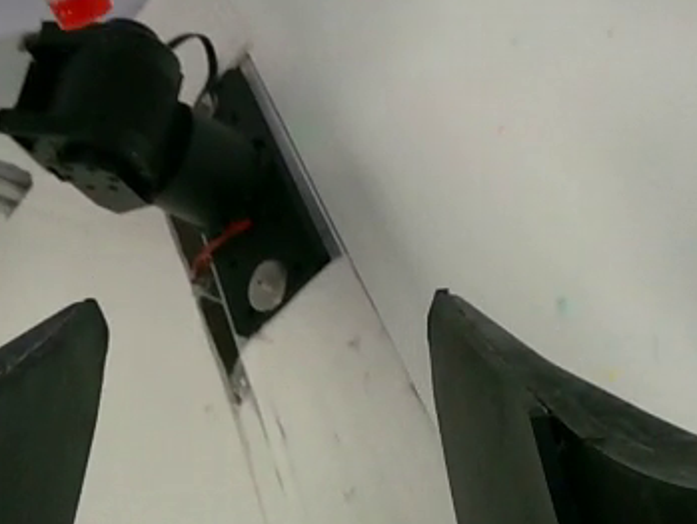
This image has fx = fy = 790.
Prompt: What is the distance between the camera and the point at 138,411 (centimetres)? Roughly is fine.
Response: ~50 cm

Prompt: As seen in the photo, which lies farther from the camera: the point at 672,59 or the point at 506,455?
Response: the point at 672,59

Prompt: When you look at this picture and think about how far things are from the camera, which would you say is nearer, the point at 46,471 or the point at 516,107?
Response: the point at 46,471

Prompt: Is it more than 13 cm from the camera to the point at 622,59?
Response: yes

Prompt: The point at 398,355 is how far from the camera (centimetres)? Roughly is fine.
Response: ~36 cm

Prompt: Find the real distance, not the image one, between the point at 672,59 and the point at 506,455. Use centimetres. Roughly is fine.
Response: ~27 cm

